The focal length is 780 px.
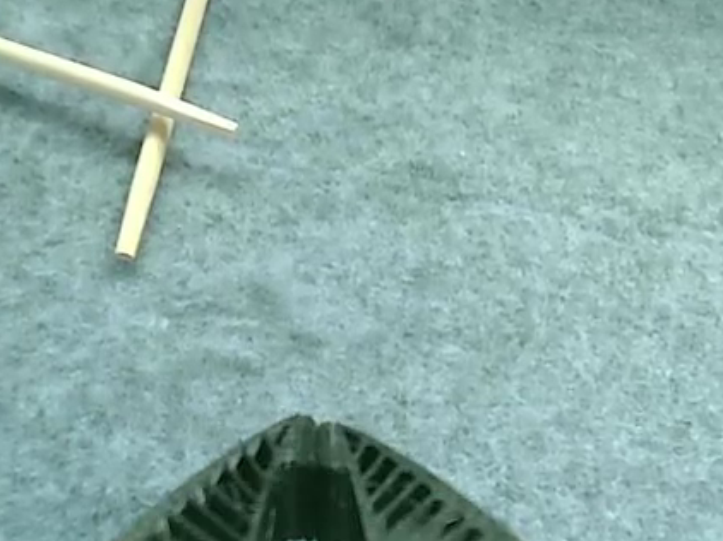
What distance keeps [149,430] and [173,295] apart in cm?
3.3

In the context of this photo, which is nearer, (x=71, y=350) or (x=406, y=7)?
(x=71, y=350)

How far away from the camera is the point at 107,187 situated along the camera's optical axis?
19.4 centimetres

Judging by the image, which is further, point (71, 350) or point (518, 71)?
point (518, 71)

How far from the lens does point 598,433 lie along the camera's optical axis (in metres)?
0.199

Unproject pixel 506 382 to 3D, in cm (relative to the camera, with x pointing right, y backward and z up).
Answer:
(3.7, -19.8, -2.9)

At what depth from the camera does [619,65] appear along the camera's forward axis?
10.06 inches

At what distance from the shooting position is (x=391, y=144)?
8.72 inches

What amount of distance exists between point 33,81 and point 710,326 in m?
0.196

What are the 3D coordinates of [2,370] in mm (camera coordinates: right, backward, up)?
(-79, -170, -22)

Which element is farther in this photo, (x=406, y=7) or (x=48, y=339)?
(x=406, y=7)

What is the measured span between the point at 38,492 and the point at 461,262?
0.383 ft

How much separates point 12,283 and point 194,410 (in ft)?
0.168

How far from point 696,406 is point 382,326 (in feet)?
0.290

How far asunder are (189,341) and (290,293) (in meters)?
0.028

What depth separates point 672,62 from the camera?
0.263m

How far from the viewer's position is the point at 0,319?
175 millimetres

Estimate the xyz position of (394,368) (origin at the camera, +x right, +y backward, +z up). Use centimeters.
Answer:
(0.8, -19.2, -2.5)

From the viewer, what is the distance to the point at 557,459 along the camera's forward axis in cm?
19.4

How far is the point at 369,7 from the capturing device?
24.1 centimetres

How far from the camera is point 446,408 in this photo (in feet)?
0.627
